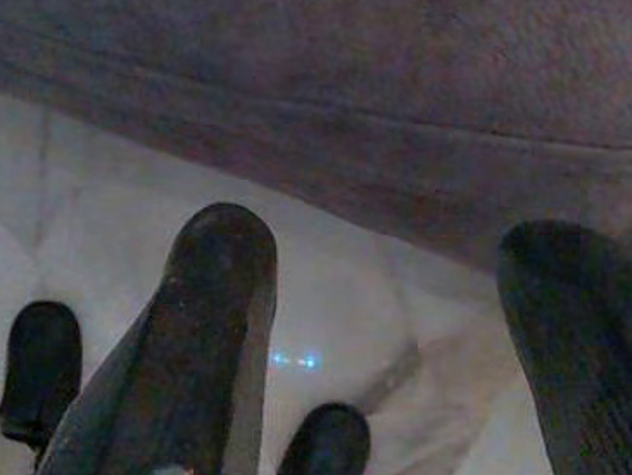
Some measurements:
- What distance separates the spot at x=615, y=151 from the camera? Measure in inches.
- 10.6 in.
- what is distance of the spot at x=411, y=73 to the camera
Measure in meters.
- 0.261 m.
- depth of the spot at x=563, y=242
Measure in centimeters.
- 8.8 cm.
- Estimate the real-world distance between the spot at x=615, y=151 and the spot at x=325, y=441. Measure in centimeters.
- 43.0 cm.
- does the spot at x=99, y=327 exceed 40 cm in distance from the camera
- Yes.
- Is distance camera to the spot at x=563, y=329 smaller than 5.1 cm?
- No.
